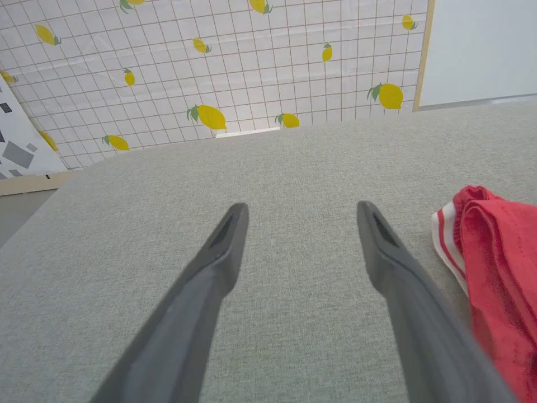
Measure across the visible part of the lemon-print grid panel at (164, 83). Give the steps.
Actual span ≈ 129.5 cm
Endpoints: (8, 83), (417, 83)
Span in pixels = 417 − 8 = 409 px
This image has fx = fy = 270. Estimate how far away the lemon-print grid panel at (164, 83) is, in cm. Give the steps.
Distance from the camera = focal length × actual span ÷ span in pixels = 270 × 129.5 ÷ 409 = 85.5 cm
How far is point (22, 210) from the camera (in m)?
1.00
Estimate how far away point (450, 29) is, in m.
0.94
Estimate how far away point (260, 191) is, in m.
0.28
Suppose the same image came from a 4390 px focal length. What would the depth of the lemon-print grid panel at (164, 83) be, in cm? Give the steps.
Distance from the camera = focal length × actual span ÷ span in pixels = 4390 × 129.5 ÷ 409 = 1390.0 cm
